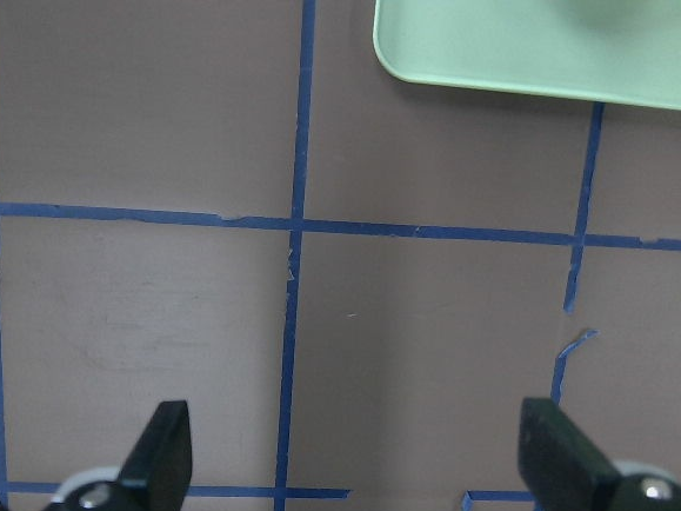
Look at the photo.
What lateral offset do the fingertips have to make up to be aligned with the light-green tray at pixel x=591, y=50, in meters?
Right 0.201 m

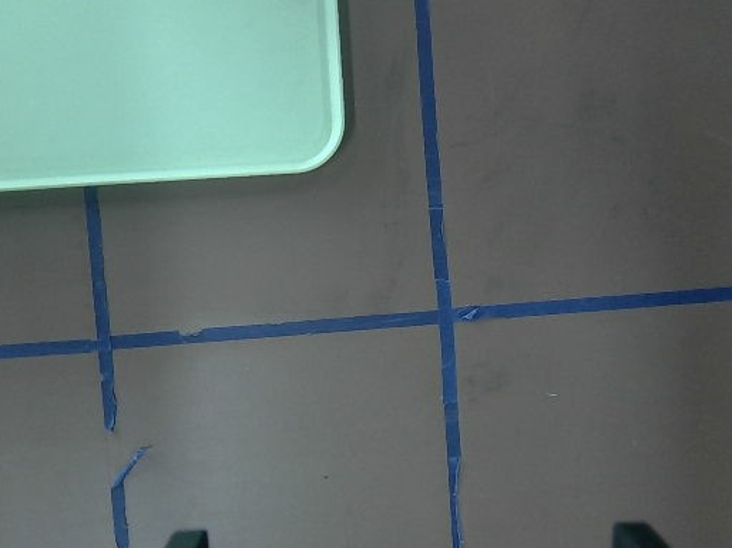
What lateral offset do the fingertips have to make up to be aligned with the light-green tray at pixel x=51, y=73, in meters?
Left 0.229 m

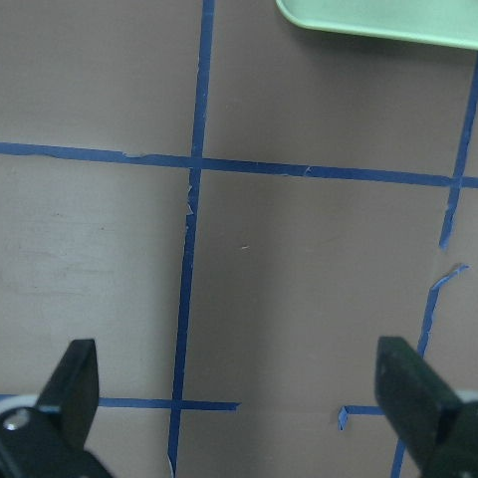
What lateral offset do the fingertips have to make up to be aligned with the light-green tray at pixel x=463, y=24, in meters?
Right 0.203 m

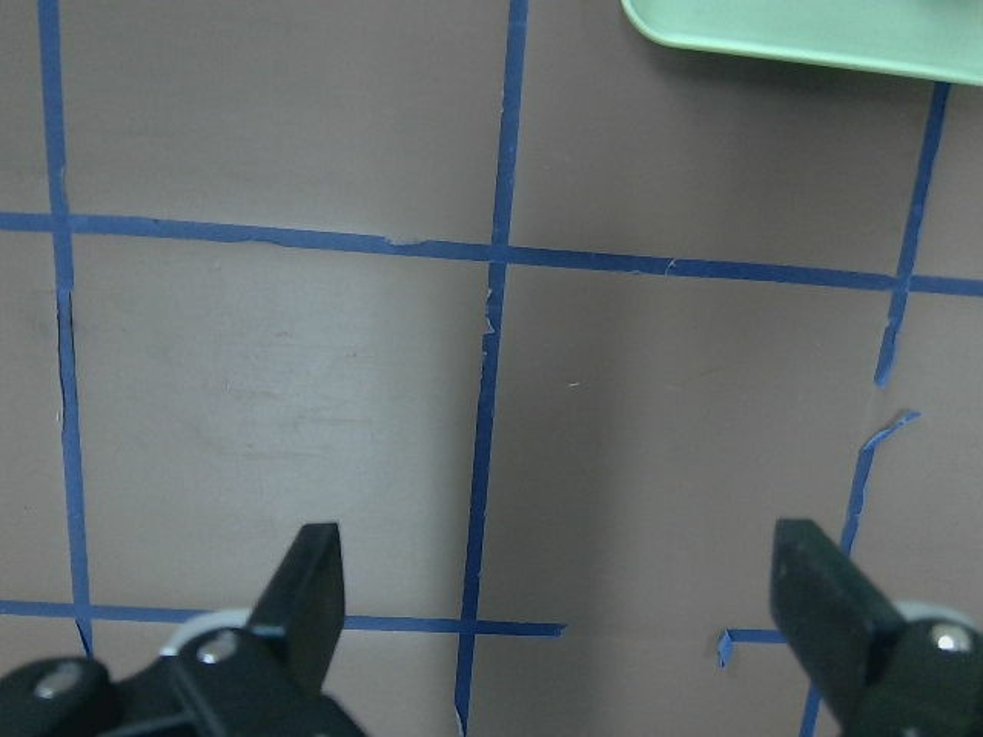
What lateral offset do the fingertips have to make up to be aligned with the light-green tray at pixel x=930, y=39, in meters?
Right 0.215 m

